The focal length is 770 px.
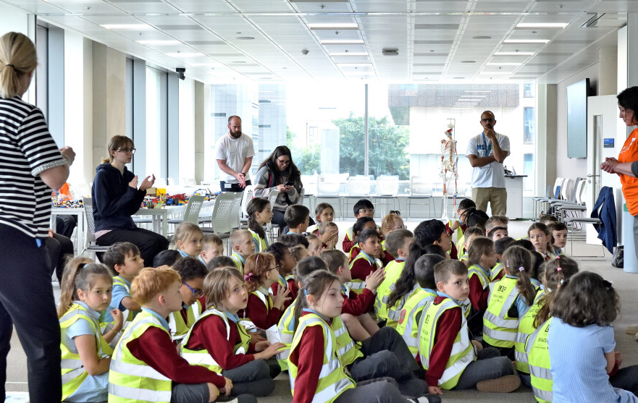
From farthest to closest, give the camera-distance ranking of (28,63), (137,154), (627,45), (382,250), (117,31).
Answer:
(137,154) > (117,31) > (627,45) > (382,250) > (28,63)

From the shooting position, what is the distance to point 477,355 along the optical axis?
4020mm

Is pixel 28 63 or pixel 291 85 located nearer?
pixel 28 63

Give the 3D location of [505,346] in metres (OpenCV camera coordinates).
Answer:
(0.99, 0.77, 4.09)

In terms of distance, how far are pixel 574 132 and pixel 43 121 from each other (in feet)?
45.1

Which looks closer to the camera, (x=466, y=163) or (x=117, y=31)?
(x=117, y=31)

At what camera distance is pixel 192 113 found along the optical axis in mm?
18498

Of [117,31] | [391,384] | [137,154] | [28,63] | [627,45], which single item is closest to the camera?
[28,63]

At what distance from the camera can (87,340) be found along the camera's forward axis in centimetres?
341

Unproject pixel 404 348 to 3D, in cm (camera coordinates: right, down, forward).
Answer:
(42, 73, 379)

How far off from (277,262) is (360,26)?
266 inches

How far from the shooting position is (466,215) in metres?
6.99

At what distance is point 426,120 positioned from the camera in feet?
62.0

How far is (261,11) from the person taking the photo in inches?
385

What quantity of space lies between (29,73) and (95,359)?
1407 millimetres

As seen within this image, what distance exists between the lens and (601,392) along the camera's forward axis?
3050 millimetres

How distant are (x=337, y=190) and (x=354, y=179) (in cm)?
70

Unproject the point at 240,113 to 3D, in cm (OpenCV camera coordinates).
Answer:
(-194, -215, 1891)

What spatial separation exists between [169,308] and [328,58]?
1129cm

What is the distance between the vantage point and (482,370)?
377 centimetres

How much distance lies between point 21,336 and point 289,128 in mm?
16791

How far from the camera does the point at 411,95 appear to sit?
18824mm

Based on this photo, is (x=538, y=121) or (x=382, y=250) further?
(x=538, y=121)
